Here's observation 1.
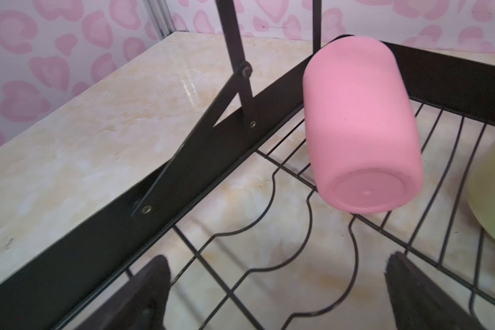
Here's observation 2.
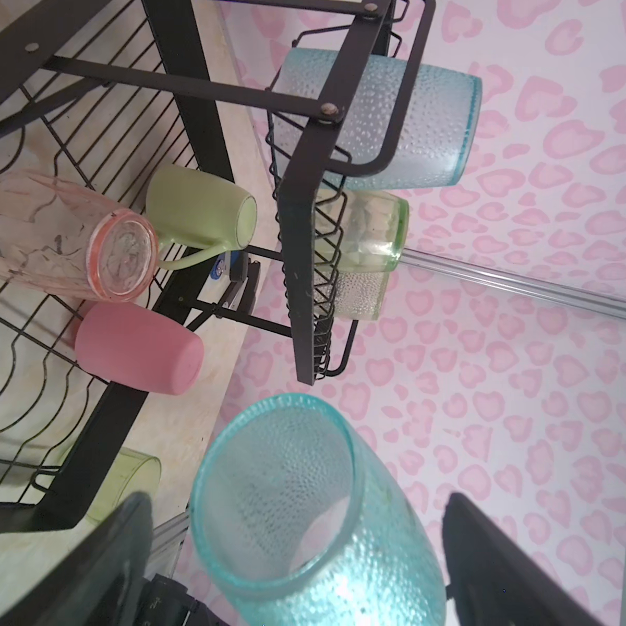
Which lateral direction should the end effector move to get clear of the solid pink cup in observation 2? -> right
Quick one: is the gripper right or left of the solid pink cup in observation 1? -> left
